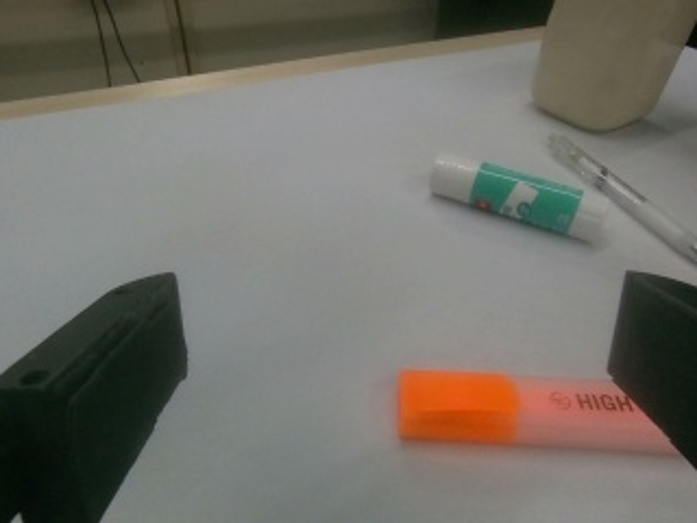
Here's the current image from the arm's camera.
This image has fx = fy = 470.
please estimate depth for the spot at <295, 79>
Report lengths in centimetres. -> 42.8 cm.
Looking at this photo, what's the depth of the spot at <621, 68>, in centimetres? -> 33.1 cm.
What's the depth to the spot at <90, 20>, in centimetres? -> 124.3 cm.
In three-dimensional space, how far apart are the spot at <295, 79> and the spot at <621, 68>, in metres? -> 0.262 m.
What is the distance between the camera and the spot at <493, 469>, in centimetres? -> 16.3 cm.
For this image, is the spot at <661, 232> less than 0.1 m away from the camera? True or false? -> False.
